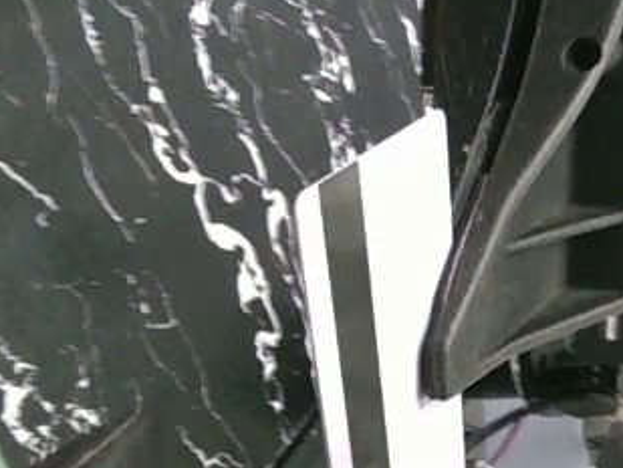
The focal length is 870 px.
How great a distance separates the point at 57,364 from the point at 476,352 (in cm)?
19.7

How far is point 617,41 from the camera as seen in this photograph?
7.86 inches

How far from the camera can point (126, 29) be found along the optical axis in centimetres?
38.1

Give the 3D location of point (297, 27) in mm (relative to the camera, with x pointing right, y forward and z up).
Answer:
(-6, 491, 111)

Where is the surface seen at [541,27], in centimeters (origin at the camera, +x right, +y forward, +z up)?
(5.1, 19.3, 4.5)

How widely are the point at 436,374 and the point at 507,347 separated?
2.6 centimetres

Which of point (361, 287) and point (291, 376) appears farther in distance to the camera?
point (291, 376)

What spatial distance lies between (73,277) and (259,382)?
11.7 centimetres

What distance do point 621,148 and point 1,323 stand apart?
21.3 cm

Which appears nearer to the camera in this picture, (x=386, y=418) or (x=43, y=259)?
(x=386, y=418)

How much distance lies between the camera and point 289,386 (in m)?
0.44

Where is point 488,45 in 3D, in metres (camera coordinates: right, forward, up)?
(0.041, 0.201, 0.043)

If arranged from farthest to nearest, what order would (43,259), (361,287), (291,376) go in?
(291,376) → (43,259) → (361,287)

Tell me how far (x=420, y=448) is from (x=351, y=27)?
0.41 meters

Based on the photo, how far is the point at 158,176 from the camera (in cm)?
38.2

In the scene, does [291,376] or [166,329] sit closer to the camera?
[166,329]

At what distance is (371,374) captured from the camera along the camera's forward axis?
147mm

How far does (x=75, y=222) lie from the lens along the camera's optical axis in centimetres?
34.1

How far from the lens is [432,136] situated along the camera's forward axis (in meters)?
0.16

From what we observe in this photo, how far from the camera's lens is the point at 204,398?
38.4cm

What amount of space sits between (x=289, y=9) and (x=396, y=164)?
35.8cm

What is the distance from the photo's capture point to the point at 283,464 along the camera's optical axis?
16.76 inches

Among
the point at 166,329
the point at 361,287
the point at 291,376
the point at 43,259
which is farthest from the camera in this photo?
the point at 291,376
